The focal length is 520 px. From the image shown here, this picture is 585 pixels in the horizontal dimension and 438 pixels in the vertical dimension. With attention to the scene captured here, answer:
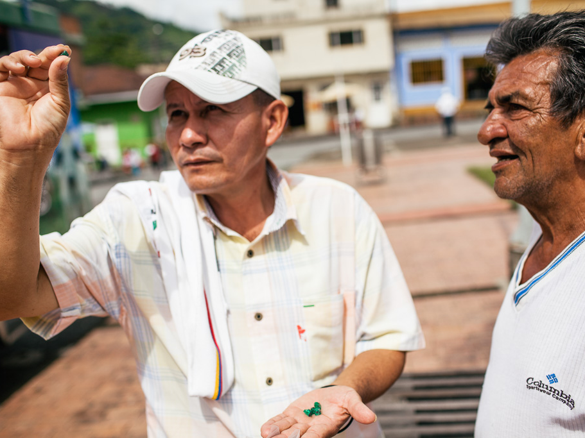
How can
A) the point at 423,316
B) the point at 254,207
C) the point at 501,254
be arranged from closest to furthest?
the point at 254,207 → the point at 423,316 → the point at 501,254

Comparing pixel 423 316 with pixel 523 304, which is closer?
pixel 523 304

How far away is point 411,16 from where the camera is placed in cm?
3208

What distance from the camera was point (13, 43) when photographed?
15.4ft

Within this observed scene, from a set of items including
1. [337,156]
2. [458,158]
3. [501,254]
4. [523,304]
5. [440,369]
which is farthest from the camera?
[337,156]

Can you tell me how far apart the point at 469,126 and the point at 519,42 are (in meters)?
25.2

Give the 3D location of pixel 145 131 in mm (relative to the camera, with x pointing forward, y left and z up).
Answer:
(28700, 8070, 4834)

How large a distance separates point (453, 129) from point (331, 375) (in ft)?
72.9

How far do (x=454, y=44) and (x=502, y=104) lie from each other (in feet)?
104

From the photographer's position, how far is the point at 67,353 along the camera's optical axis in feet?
16.1

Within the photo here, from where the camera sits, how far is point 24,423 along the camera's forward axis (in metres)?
3.68

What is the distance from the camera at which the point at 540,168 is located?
1555mm

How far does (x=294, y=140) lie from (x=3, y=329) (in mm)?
25220

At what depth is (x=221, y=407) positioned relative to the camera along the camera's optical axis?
63.1 inches

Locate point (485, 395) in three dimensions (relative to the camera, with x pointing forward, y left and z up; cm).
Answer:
(168, -63, -58)

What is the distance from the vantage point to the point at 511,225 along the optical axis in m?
7.47

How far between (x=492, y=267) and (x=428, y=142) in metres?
15.2

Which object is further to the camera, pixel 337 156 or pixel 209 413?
pixel 337 156

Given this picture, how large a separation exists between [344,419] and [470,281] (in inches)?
173

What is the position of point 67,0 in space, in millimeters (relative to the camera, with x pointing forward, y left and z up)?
(65940, 28327, 27464)

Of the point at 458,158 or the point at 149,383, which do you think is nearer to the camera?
the point at 149,383

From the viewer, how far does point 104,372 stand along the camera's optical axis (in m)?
4.37

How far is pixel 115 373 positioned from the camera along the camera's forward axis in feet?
14.2
